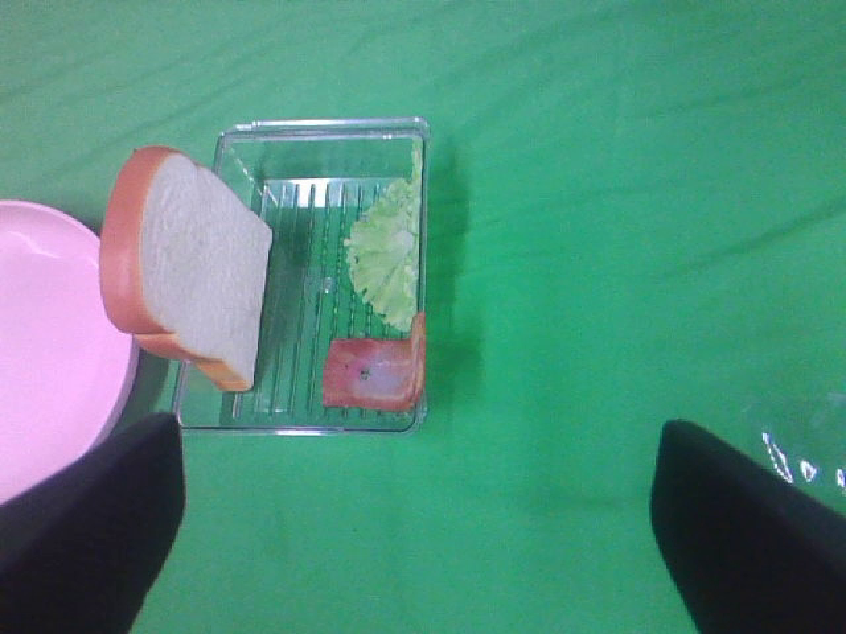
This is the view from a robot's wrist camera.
Operator: how much left or right till im lined up with the lettuce leaf at <386, 245>
(Unit: cm)
Robot: That's 1.8 centimeters to the left.
Operator: How far is the round pink plate at <46, 344> from where the fingertips are? (Unit: cm)
Robot: About 37.5 centimeters straight-line.
Operator: Teleop check — nudging the hand 50 centimeters forward, would it still be short of the bacon strip at <377, 370>?
Robot: no
Operator: how far is the lettuce leaf at <386, 245> in front of gripper along the direction its pointing
(Unit: cm)
Robot: The lettuce leaf at <386, 245> is 31.0 centimeters ahead.
